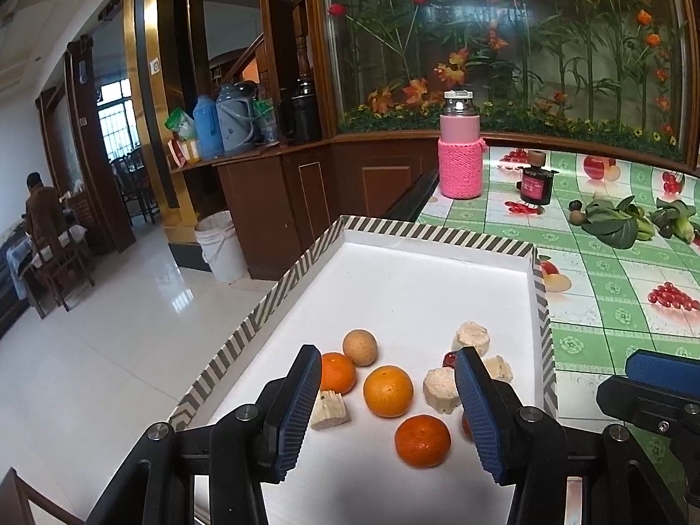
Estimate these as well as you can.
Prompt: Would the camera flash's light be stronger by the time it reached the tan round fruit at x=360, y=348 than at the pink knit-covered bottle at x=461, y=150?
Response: yes

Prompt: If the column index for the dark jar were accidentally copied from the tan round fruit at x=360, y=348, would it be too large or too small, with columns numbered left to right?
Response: too small

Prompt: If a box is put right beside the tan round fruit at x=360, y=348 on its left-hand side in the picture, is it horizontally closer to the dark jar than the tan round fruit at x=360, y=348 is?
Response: no

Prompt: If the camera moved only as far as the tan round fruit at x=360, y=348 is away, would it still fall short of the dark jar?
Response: yes

